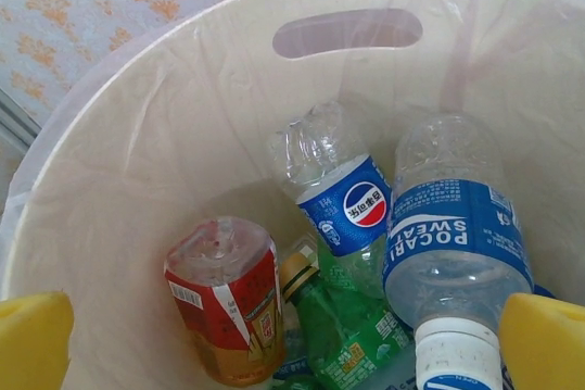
### Judging by the camera image, is 'the gripper is not to the left of the blue-labelled bottle at (457,260)' false or true?
[A] true
[B] false
[B]

### Looking through the wrist camera, on which side of the gripper would you not find the blue-labelled bottle at (457,260): left or right?
[A] right
[B] left
[B]

